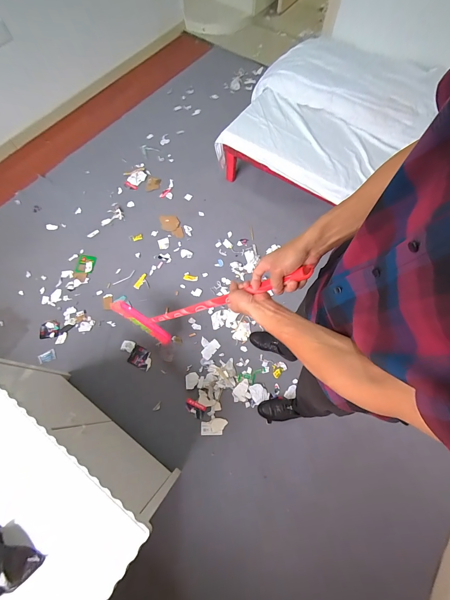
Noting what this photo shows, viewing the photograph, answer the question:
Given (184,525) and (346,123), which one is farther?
(346,123)

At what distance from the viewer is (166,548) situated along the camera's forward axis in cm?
110.4

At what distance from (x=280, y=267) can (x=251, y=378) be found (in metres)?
1.010

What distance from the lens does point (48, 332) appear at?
1430mm

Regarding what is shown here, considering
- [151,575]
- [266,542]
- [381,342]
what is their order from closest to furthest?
1. [381,342]
2. [151,575]
3. [266,542]

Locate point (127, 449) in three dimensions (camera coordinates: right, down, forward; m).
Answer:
(-0.422, 0.649, 1.141)

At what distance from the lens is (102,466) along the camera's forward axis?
1061mm

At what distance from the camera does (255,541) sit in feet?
3.938

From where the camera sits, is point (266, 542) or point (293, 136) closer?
point (266, 542)

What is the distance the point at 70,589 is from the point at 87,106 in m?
2.754

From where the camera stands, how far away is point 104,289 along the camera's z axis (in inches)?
60.30

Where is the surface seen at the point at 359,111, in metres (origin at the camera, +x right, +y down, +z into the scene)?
(0.739, -1.034, 1.444)

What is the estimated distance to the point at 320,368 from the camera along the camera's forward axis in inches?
15.20

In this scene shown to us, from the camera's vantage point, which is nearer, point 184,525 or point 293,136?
point 184,525

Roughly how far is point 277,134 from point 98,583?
5.922 feet

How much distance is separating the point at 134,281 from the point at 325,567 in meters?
1.679

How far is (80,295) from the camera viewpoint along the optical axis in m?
1.516

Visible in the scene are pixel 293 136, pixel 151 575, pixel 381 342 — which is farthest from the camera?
pixel 293 136

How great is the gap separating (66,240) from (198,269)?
87.4 centimetres

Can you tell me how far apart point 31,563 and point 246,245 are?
1.489 metres

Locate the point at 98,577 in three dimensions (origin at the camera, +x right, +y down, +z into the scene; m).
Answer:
(-0.286, 0.627, 0.595)

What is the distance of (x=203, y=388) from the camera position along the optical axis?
4.295 feet

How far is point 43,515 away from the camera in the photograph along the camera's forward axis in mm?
650
